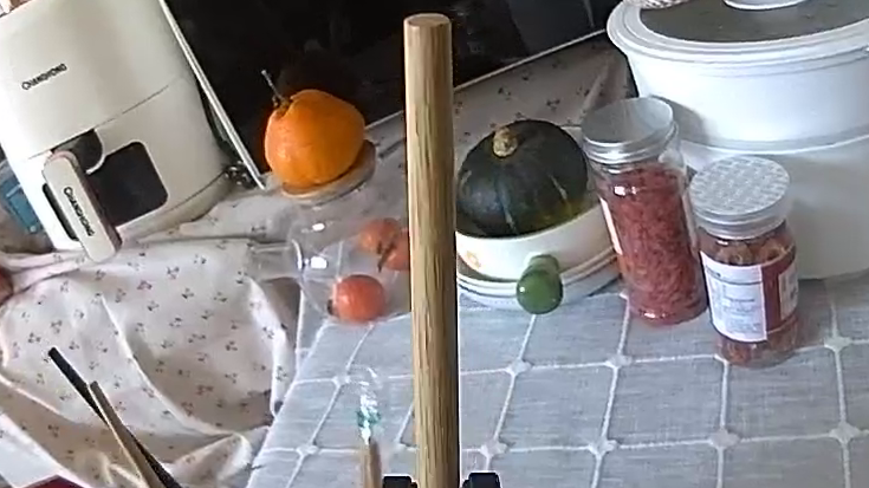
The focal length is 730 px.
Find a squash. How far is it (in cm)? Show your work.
Position in the image: (520, 181)
Edges: (508, 124), (531, 231)
Size in pixels = √((531 − 508)² + (231 − 124)²) = 109 px
Actual size ≈ 8.2 cm
Depth = focal length × actual size ÷ size in pixels = 730 × 8.2 ÷ 109 = 54.9 cm
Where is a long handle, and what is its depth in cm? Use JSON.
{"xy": [428, 32], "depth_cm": 8.8}
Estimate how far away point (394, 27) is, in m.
0.593
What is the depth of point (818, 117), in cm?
36.0
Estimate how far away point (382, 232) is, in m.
0.653
